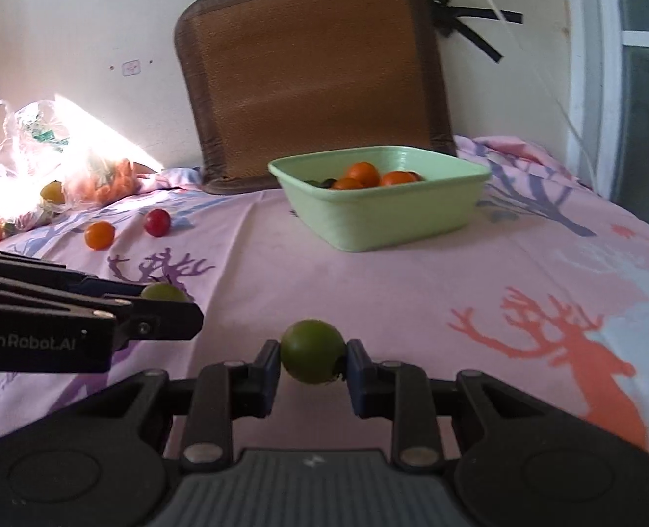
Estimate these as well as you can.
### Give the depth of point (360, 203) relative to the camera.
24.9 cm

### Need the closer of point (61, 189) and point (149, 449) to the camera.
point (149, 449)

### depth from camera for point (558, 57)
46.1 cm

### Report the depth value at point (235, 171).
54.6 cm

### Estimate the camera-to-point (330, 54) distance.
46.7 cm

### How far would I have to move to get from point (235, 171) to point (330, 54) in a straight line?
23.2 cm

